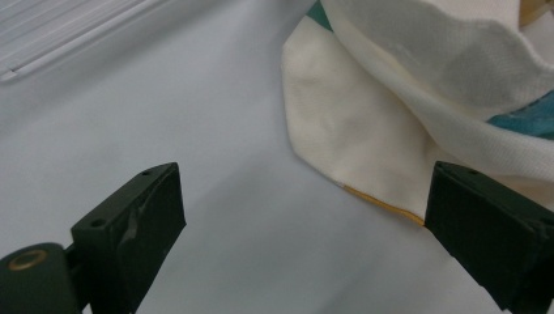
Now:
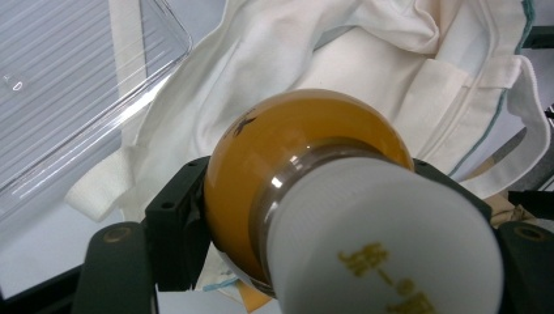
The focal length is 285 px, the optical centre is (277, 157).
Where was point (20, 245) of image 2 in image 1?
[87, 96]
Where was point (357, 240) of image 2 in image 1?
moved
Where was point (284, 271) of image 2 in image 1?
moved
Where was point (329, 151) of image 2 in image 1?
out of view
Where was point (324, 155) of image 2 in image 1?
out of view
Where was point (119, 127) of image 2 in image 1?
out of view
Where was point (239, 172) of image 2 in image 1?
out of view
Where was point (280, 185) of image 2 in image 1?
out of view
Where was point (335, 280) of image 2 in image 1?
moved
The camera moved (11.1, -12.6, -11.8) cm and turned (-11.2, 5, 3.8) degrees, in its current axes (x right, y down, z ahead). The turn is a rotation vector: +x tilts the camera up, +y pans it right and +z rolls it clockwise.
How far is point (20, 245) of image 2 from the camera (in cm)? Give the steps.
In image 1: (87, 96)
Lens distortion: small
Without the rotation = (87, 96) rotated by (11.2, -5, -3.8) degrees = (29, 44)
Disparity in y = 44 - 245 = -201 px
Pixels from centre = 44 - 157 = -113 px
Depth = (focal length * move down - pixels from centre * move ahead) / disparity = (285 * (-12.6) - (-113) * (-11.8)) / (-201) = (-3591 - 1333.4) / (-201) = -4924.4 / (-201) = 24.5 cm
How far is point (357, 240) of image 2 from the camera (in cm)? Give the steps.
In image 1: it moved, so can't triangulate
Estimated depth ~ 5.5 cm
